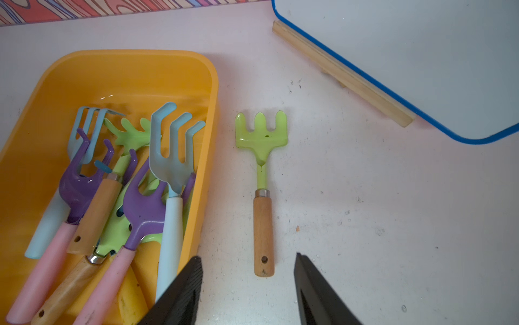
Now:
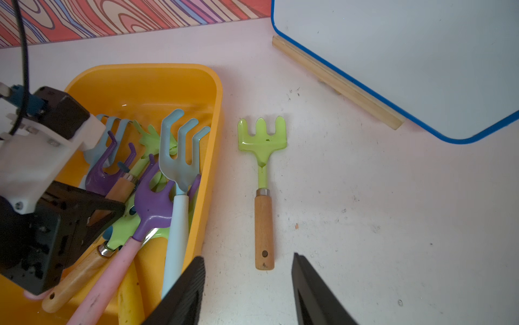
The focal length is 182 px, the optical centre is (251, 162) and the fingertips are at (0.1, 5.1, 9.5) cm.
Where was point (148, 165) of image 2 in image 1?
[130, 161]
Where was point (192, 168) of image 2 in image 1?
[185, 167]
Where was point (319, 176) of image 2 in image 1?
[322, 176]
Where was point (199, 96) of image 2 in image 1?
[193, 87]
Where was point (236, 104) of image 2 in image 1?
[233, 97]
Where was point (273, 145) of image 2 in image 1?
[273, 141]
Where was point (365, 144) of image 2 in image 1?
[371, 142]
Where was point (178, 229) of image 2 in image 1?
[171, 234]
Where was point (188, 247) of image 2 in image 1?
[182, 252]
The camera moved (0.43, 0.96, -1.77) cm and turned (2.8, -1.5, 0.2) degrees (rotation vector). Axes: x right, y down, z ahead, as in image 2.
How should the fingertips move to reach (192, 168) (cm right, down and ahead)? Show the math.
In image 1: (185, 167)
Lens distortion: small
Without the rotation = (185, 167) rotated by (-2.8, 1.5, -0.2) degrees = (190, 176)
Disparity in y = 176 - 168 = 8 px, too small to triangulate
Depth by eye ≈ 26.0 cm
Right of the camera = (x - centre x) · depth / focal length = (192 - 251) · 26.0 / 182 = -8.4 cm
Down from the camera = (y - centre y) · depth / focal length = (168 - 162) · 26.0 / 182 = 0.9 cm
From the fingertips = (right, down, depth) - fingertips = (-8.4, 0.9, 26.0) - (0.1, 5.1, 9.5) = (-8.5, -4.2, 16.5) cm
Would closing now pinch that exact spot? no
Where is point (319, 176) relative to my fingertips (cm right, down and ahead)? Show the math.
In image 1: (322, 176)
Lens distortion: small
Without the rotation = (322, 176) rotated by (-2.8, 1.5, -0.2) degrees = (328, 185)
Disparity in x = 328 - 319 = 9 px, too small to triangulate
Depth by eye ≈ 25.1 cm
Right of the camera = (x - centre x) · depth / focal length = (319 - 251) · 25.1 / 182 = 9.4 cm
Down from the camera = (y - centre y) · depth / focal length = (176 - 162) · 25.1 / 182 = 1.9 cm
From the fingertips = (right, down, depth) - fingertips = (9.4, 1.9, 25.1) - (0.1, 5.1, 9.5) = (9.3, -3.2, 15.6) cm
Would closing now pinch that exact spot? no
